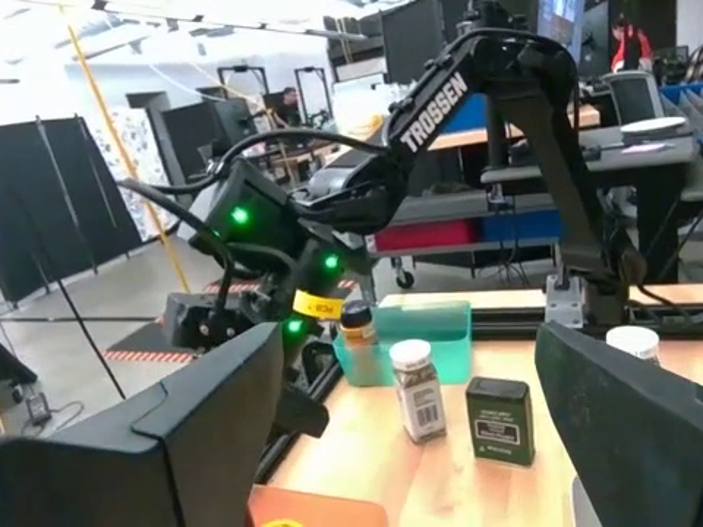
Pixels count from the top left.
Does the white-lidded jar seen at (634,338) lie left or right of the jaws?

right

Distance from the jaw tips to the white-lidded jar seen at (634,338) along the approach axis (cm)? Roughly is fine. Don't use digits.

thirty-one centimetres

